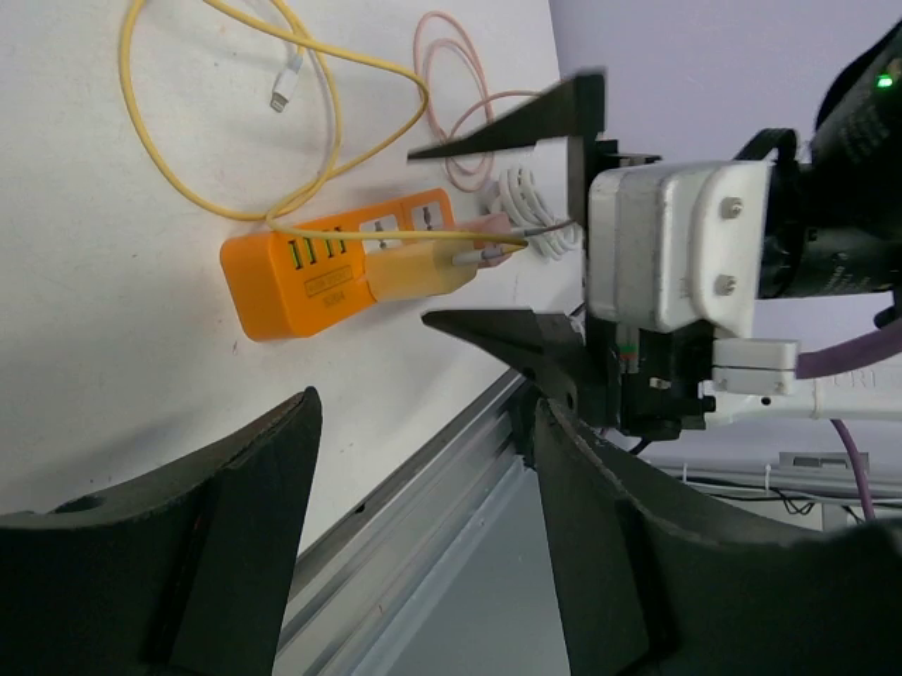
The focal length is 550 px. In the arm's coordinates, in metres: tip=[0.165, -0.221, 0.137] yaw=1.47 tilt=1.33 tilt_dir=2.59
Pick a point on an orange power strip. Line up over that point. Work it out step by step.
Orange power strip: pixel (296, 288)
Going straight down, the gripper lands at: (152, 414)
Gap right in the image ≈ 0.039 m
Gap up in the image ≈ 0.056 m
Image right, in the arm's axes = (cos(yaw), sin(yaw)) = (cos(1.47), sin(1.47)) = (0.101, 0.995)
Image up, in the arm's axes = (-sin(yaw), cos(yaw)) = (-0.995, 0.101)
Move = gap right × image right + gap up × image up = 0.039 × (0.101, 0.995) + 0.056 × (-0.995, 0.101) = (-0.052, 0.044) m
Target = tip + move = (0.165, -0.221) + (-0.052, 0.044) = (0.113, -0.177) m
Length of the move = √((-0.052)² + 0.044²) = 0.068 m
Lined up before moving (within 0.02 m)? 0.068 ≥ 0.02, so no
